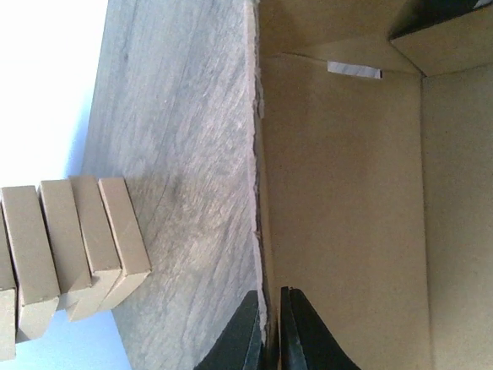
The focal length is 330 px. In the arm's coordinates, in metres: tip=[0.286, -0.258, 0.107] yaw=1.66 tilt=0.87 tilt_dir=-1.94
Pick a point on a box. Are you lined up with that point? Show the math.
Box: at (27, 235)
Going straight down, the gripper lands at: (393, 257)
Gap right in the image: about -0.356 m
Gap up in the image: about -0.032 m (measured parallel to the ground, though from here the point appears above the landing spot)
Image right, in the arm's axes = (cos(yaw), sin(yaw)) = (cos(1.66), sin(1.66)) = (-0.089, 0.996)
Image up, in the arm's axes = (-sin(yaw), cos(yaw)) = (-0.996, -0.089)
Move = gap right * image right + gap up * image up = -0.356 * (-0.089, 0.996) + (-0.032) * (-0.996, -0.089) = (0.064, -0.352) m
Goal = tip + move = (0.286, -0.258) + (0.064, -0.352) = (0.350, -0.610) m
Distance to move = sqrt(0.064^2 + (-0.352)^2) = 0.358 m
Lined up (within 0.02 m)? 0.358 >= 0.02, so no
